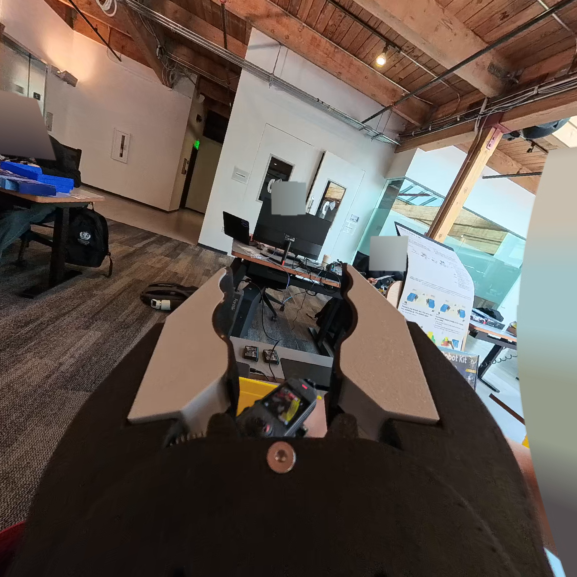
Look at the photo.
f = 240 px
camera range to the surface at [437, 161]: 421.6 cm
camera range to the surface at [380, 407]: 6.3 cm
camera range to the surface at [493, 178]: 454.8 cm
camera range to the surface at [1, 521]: 71.4 cm
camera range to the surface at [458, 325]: 75.6 cm
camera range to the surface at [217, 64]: 485.3 cm
